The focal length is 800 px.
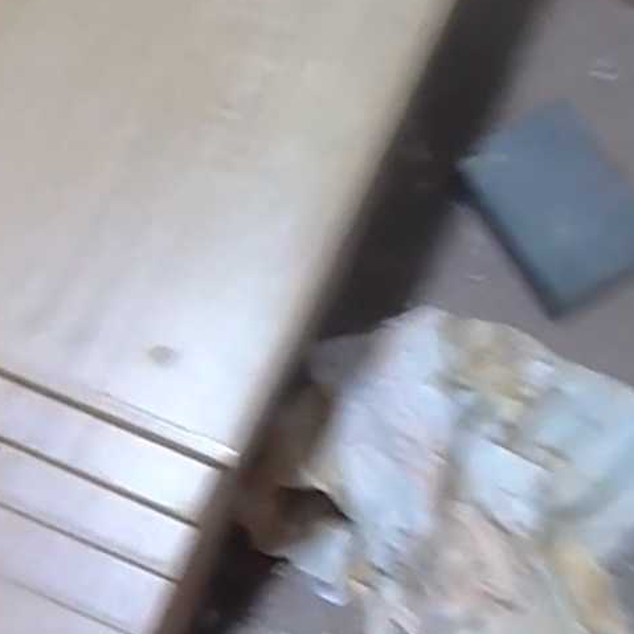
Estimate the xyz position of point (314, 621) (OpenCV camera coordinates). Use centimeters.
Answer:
(-0.1, 14.9, 37.9)

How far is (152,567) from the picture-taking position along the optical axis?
10.83 inches

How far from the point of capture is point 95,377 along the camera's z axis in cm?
26.2

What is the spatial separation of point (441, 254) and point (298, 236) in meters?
0.180

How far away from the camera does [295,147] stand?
0.295 metres

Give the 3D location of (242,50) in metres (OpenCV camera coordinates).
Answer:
(-0.028, -0.098, 0.312)

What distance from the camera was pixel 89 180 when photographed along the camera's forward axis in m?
0.297

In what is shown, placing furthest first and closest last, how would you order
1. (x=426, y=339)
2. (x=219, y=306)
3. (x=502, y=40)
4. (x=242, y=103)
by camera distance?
(x=502, y=40) → (x=426, y=339) → (x=242, y=103) → (x=219, y=306)

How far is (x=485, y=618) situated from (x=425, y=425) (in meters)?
0.090

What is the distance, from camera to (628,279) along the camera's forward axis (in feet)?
1.414

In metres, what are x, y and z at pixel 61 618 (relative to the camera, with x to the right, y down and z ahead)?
(-0.095, 0.112, 0.286)

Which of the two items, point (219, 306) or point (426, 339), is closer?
point (219, 306)

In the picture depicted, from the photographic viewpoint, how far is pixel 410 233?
44.3cm

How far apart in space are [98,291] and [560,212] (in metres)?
0.258

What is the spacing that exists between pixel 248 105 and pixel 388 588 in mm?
208

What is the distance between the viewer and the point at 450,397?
14.76 inches

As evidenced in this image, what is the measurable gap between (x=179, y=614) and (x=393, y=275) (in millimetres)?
204

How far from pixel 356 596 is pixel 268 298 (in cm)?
17.8

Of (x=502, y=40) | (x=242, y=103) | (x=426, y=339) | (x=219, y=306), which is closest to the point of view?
(x=219, y=306)

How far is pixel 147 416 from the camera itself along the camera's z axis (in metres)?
0.258

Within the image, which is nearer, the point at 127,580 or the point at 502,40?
the point at 127,580

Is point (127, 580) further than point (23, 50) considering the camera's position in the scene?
No

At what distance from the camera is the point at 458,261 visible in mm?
447
